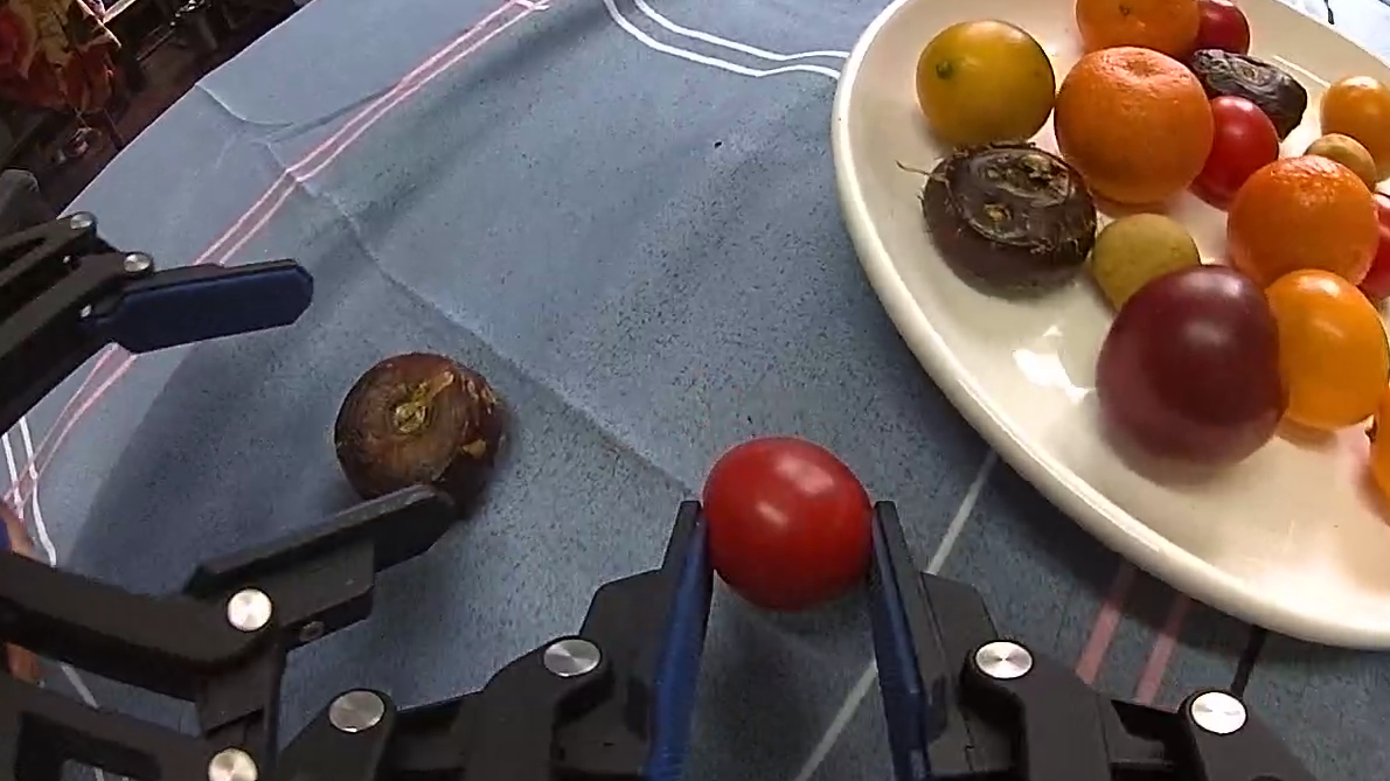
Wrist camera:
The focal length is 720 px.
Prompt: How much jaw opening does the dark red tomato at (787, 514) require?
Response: roughly 27 mm

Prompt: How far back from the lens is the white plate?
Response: 126 mm or so.

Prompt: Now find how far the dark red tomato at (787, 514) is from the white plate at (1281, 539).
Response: About 110 mm apart.

